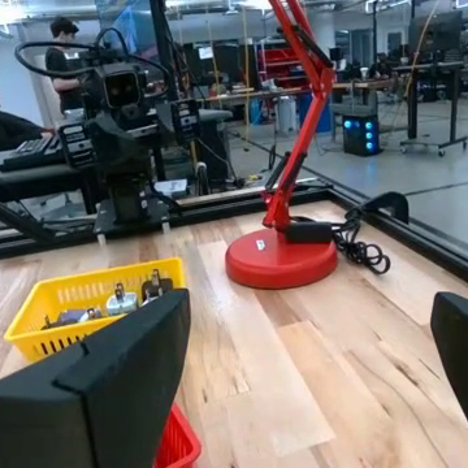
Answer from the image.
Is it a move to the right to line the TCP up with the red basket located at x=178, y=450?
no
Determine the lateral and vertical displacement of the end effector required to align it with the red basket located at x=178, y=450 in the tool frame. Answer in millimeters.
left by 65 mm, down by 146 mm
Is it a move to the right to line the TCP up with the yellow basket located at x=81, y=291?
no
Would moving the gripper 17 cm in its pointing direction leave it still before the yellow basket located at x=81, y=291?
yes
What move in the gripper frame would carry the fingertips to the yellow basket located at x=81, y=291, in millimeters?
left by 219 mm, down by 162 mm, forward by 311 mm
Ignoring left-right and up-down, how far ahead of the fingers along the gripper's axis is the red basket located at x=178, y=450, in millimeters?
approx. 89 mm
